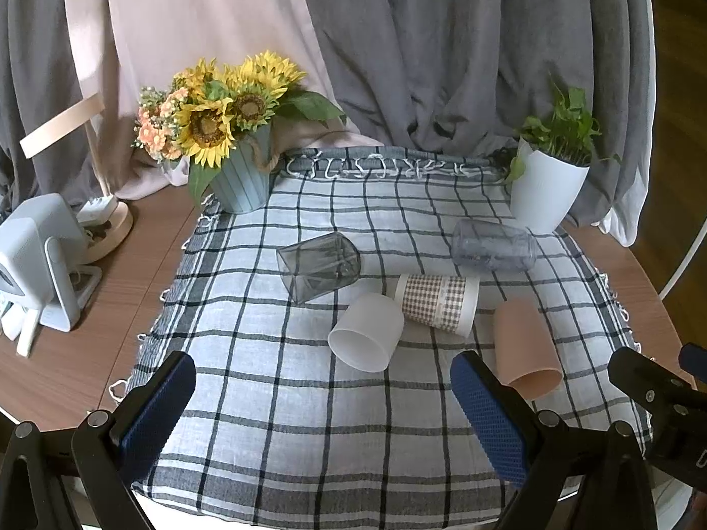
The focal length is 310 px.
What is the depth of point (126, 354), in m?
0.348
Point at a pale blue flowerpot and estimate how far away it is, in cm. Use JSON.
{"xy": [240, 187], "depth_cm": 50.0}
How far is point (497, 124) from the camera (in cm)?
56.2
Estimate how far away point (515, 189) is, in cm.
47.7
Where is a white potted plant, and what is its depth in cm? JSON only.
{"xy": [549, 167], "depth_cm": 37.6}
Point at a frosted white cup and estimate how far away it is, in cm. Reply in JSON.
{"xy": [364, 338], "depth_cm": 28.7}
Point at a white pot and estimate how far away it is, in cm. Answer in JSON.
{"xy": [544, 194], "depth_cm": 41.5}
